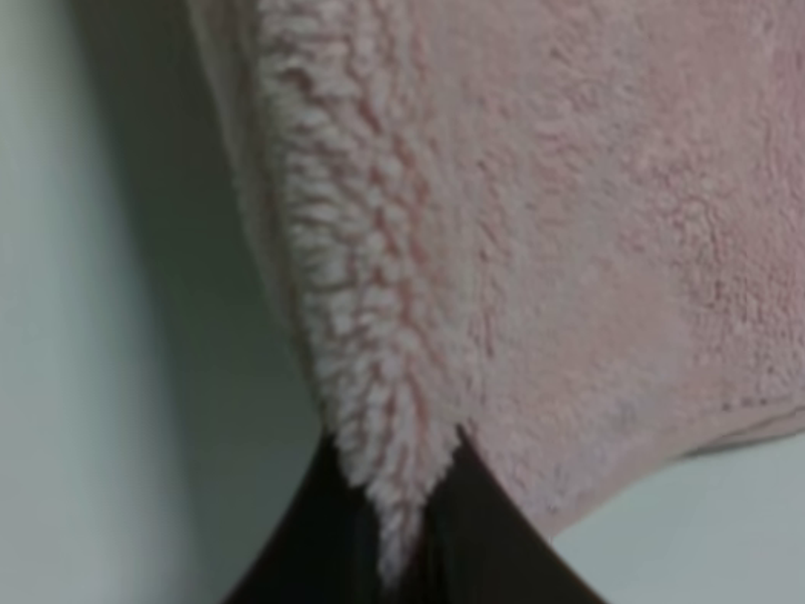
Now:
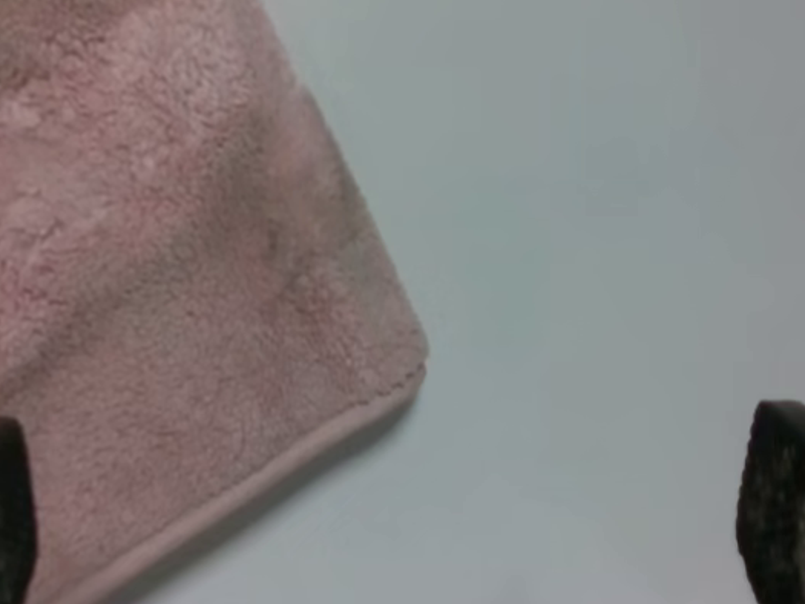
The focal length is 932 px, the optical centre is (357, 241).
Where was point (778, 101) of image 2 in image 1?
out of view
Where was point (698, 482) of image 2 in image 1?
out of view
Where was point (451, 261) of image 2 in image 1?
out of view
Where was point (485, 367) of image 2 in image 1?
out of view
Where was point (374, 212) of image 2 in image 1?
out of view
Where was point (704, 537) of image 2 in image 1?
out of view
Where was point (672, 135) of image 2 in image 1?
out of view
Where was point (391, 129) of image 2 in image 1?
out of view
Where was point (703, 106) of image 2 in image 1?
out of view
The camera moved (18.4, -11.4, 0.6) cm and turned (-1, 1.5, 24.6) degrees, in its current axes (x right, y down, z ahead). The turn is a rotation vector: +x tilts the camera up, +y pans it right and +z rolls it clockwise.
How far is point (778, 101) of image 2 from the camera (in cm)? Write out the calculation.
Same point in image 1: out of view, so can't triangulate
Estimated depth ≈ 33.4 cm
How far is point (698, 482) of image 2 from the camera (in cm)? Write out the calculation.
Same point in image 1: out of view, so can't triangulate
Estimated depth ≈ 30.0 cm
